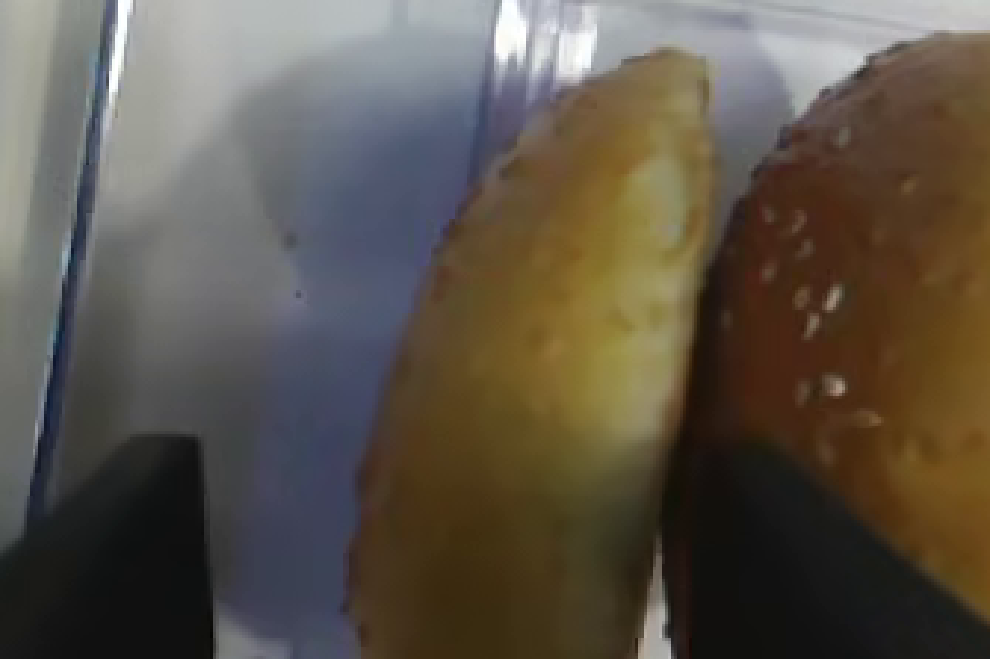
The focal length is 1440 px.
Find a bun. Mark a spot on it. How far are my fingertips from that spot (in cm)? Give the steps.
Where the fingertips would meet: at (458, 511), depth ≈ 12.2 cm
Bun: at (509, 480), depth ≈ 12.5 cm
Ahead = object depth - fingertip depth = 12.5 - 12.2 = 0.3 cm
Right of the fingertips ≈ 0.4 cm
Down from the fingertips ≈ -0.2 cm
Distance = √(ahead² + right² + down²) = √(0.3² + 0.4² + (-0.2)²) = 0.5 cm
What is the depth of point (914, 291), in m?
0.131
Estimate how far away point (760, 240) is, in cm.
15.3
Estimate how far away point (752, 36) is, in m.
0.217
